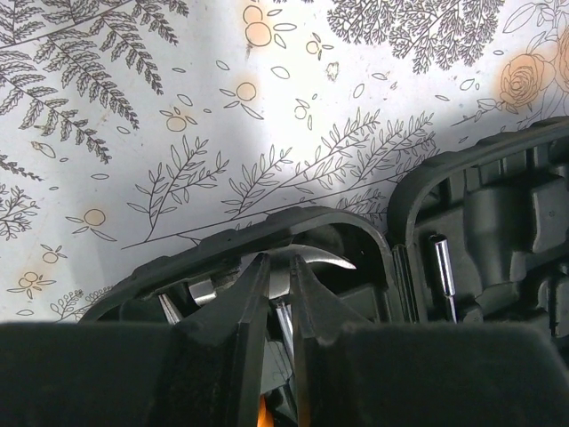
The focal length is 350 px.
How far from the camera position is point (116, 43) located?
136mm

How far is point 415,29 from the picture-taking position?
0.161 metres

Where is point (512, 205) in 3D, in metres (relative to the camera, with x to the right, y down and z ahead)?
(0.122, -0.007, 0.185)

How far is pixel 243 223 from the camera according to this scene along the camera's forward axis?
0.170m

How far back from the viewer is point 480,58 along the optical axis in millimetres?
172

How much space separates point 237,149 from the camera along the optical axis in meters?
0.159

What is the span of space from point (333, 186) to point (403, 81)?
0.199 feet

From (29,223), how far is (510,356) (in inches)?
6.96

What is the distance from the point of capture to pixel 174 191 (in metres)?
0.158

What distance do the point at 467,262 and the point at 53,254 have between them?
0.680 feet

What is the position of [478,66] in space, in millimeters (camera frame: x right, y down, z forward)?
(98, -77, 174)

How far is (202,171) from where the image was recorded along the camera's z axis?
0.520ft

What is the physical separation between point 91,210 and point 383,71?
0.149m

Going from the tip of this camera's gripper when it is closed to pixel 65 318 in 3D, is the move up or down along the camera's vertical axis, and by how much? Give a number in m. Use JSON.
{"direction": "down", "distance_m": 0.029}

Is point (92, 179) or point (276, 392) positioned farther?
point (276, 392)

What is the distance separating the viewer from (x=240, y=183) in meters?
0.164

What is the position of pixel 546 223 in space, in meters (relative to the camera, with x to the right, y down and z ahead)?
(0.138, 0.003, 0.181)

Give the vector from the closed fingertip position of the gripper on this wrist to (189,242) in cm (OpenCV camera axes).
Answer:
(-4.3, -0.7, 1.8)

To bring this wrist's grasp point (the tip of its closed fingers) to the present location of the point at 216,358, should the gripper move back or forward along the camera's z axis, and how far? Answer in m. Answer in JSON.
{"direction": "back", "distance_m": 0.105}

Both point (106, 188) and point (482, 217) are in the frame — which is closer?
point (106, 188)

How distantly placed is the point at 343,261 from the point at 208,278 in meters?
0.060

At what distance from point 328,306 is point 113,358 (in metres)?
0.064

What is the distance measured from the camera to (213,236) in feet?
0.532

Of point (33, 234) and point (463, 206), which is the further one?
point (463, 206)

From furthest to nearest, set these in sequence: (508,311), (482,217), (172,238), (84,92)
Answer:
1. (508,311)
2. (482,217)
3. (172,238)
4. (84,92)

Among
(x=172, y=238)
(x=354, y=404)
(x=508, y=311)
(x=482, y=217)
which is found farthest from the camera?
(x=508, y=311)

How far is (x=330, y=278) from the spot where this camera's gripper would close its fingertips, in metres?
0.032
